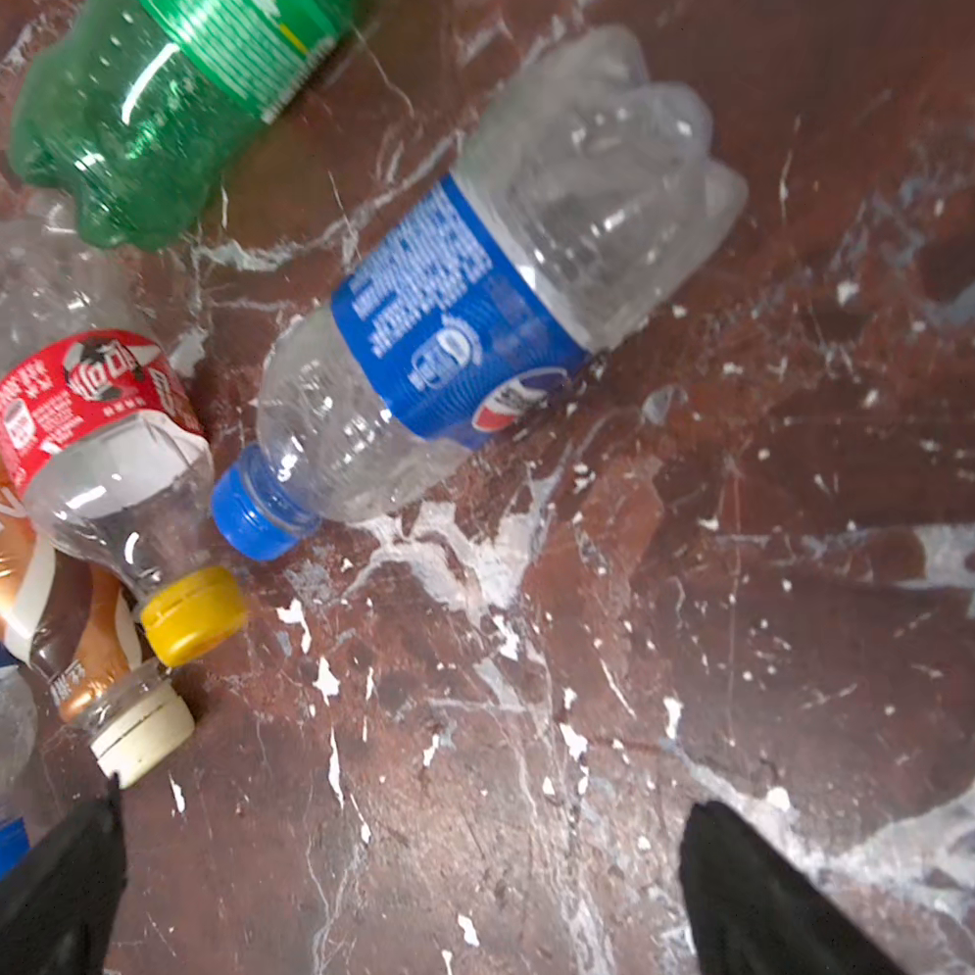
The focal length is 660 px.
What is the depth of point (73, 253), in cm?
22.1
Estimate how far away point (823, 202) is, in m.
0.163
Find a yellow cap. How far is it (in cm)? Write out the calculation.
Location: (192, 612)
Endpoints: (177, 580), (211, 649)
Apparent size = √((211 − 177)² + (649 − 580)²) = 77 px
Real size ≈ 2.2 cm
Distance = focal length × real size ÷ apparent size = 660 × 2.2 ÷ 77 = 18.9 cm
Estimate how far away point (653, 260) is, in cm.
14.0
